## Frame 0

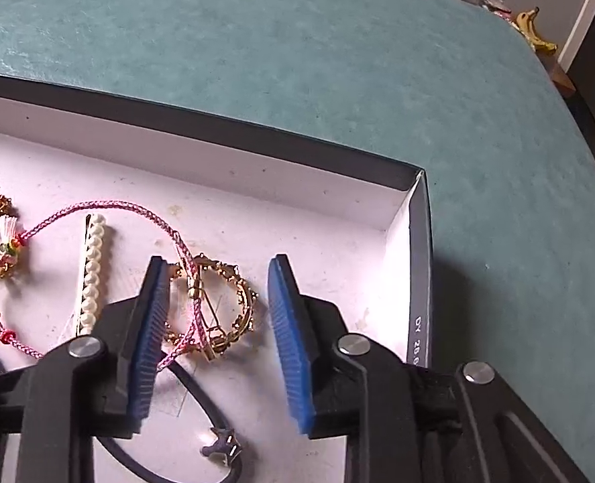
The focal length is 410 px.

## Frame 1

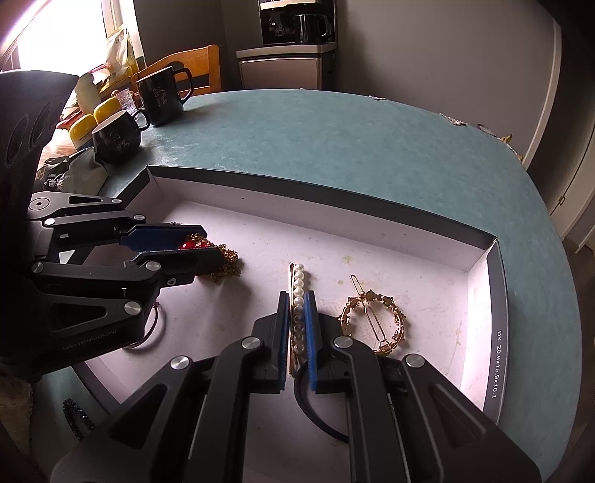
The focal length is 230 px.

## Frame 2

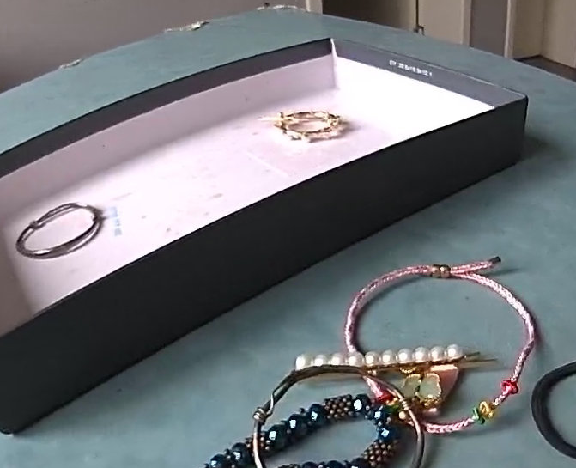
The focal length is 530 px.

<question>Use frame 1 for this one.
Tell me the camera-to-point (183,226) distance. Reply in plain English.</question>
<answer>That's 13.8 centimeters.</answer>
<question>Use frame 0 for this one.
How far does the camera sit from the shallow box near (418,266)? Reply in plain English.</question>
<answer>Somewhere near 14.3 centimeters.</answer>
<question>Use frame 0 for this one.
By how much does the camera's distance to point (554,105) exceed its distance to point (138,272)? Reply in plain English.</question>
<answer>Just about 16.0 centimeters.</answer>
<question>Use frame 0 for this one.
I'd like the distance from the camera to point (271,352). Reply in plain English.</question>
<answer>Estimated at 14.8 centimeters.</answer>
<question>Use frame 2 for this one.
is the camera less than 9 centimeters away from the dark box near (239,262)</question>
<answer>No.</answer>
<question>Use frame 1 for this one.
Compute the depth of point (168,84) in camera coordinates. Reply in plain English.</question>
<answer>31.4 centimeters.</answer>
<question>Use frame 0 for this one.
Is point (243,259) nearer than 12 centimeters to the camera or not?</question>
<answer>No.</answer>
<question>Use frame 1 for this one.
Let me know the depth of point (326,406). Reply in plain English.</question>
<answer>Depth: 9.6 centimeters.</answer>
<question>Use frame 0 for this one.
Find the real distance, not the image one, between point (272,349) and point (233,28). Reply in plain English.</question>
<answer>About 23.2 centimeters, straight-line.</answer>
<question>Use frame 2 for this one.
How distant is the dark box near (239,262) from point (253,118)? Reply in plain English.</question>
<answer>roughly 18.8 centimeters</answer>
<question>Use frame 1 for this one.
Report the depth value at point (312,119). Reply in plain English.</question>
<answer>Point (312,119) sits about 29.8 centimeters away.</answer>
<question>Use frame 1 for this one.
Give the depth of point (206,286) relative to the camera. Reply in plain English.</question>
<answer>14.4 centimeters, roughly.</answer>
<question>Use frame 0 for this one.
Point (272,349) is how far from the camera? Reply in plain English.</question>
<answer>Point (272,349) sits about 14.9 centimeters away.</answer>
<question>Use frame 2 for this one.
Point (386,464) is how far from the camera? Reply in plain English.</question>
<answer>Maybe 14.2 centimeters.</answer>
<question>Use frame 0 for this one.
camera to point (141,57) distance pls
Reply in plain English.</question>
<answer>Somewhere near 23.4 centimeters.</answer>
